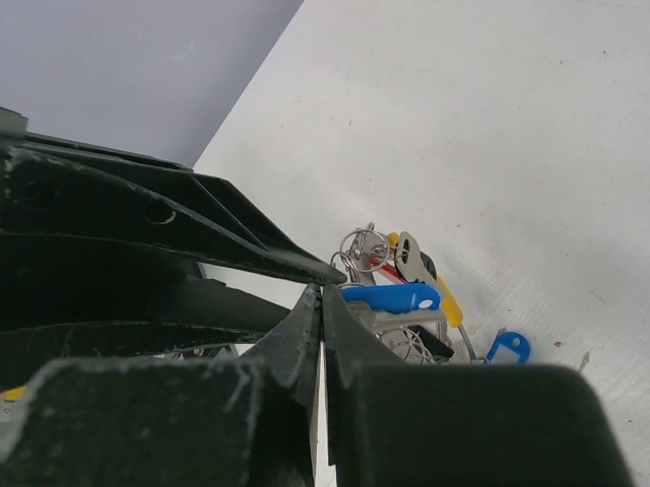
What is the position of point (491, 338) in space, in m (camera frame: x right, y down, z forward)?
(0.111, 0.062, 0.265)

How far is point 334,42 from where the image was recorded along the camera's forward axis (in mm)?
520

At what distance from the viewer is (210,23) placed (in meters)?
0.634

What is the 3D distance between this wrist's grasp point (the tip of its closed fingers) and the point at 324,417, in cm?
6.0

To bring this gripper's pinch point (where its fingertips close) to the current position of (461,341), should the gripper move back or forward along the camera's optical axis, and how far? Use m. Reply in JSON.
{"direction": "forward", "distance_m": 0.124}

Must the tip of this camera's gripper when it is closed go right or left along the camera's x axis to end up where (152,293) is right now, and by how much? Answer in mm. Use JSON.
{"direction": "left", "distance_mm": 66}

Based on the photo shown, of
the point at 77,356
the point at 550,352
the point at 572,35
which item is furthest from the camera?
the point at 572,35

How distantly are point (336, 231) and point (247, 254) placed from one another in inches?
10.19

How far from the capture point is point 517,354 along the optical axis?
249mm

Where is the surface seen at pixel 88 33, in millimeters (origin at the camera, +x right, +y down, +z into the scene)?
(-346, -310, 569)

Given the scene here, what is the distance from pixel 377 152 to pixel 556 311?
22.4cm

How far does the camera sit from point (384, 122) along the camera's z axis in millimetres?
405

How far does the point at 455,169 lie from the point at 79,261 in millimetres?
282

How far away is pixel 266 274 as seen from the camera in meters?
0.151

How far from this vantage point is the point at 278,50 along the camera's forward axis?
621 millimetres

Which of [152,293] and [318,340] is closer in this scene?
[318,340]

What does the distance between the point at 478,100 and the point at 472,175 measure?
0.071 meters

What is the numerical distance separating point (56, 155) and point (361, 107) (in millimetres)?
369

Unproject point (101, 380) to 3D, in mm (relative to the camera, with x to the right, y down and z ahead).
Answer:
(-19, 11, 33)

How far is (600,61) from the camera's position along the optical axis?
277mm

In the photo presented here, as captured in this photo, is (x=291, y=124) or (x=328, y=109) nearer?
(x=328, y=109)

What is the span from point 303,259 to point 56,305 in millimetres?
87

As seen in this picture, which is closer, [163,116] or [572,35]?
[572,35]

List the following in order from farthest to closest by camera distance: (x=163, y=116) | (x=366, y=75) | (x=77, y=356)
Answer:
(x=163, y=116)
(x=366, y=75)
(x=77, y=356)

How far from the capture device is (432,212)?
13.00 inches

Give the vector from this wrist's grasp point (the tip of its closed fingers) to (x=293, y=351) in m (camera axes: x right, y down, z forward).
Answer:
(-0.006, 0.005, -0.066)

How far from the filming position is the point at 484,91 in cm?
33.5
